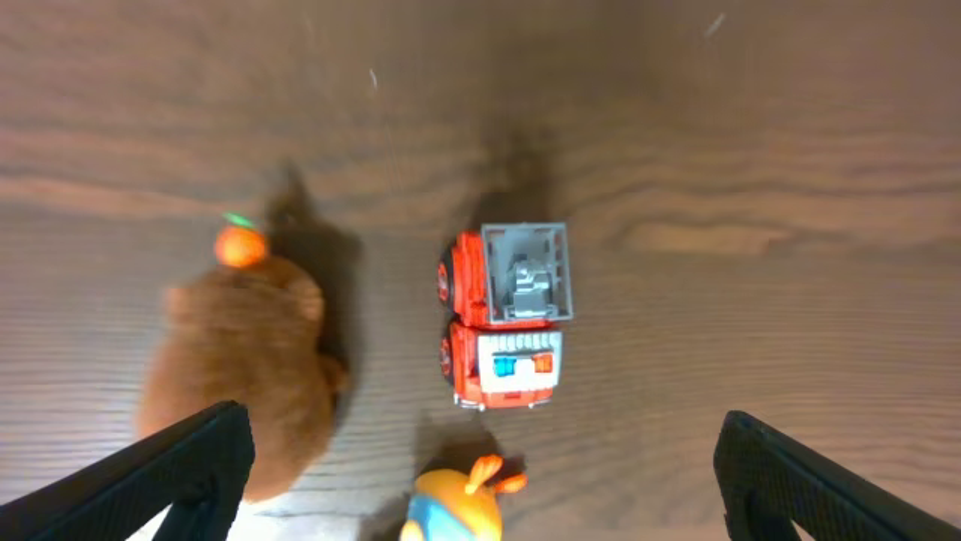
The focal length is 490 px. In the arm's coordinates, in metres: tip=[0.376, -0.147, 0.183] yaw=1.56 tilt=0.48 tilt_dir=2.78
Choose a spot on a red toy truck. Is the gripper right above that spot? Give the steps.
Red toy truck: pixel (502, 269)
Going straight down, the gripper lands at: (418, 336)
Offset right in the picture ≈ 0.033 m
Offset up in the picture ≈ 0.038 m
Picture right, in the arm's axes = (cos(yaw), sin(yaw)) = (cos(1.56), sin(1.56)) = (0.011, 1.000)
Picture up, in the arm's axes = (-sin(yaw), cos(yaw)) = (-1.000, 0.011)
Move = offset right × picture right + offset up × picture up = 0.033 × (0.011, 1.000) + 0.038 × (-1.000, 0.011) = (-0.038, 0.033) m
Target = tip + move = (0.376, -0.147) + (-0.038, 0.033) = (0.338, -0.114) m
Distance to move = √((-0.038)² + 0.033²) = 0.050 m
Lined up (within 0.02 m)? 0.050 ≥ 0.02, so no
